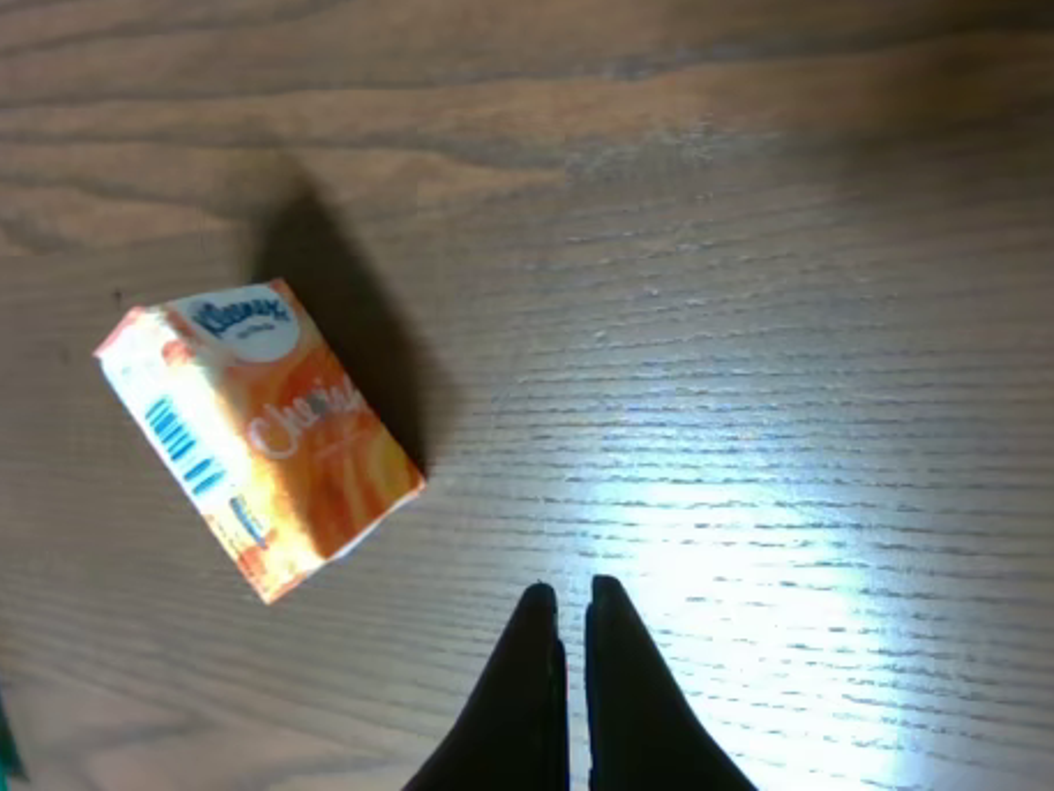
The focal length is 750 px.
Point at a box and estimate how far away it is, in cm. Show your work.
Location: (291, 466)
Opposite edges: (173, 300), (348, 547)
Size in pixels = sqrt((348 - 173)^2 + (547 - 300)^2) = 303 px
Real size ≈ 7.0 cm
Distance = focal length * real size / size in pixels = 750 * 7.0 / 303 = 17.3 cm
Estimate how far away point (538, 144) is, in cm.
17.6
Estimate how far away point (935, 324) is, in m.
0.154
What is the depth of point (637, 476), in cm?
18.8
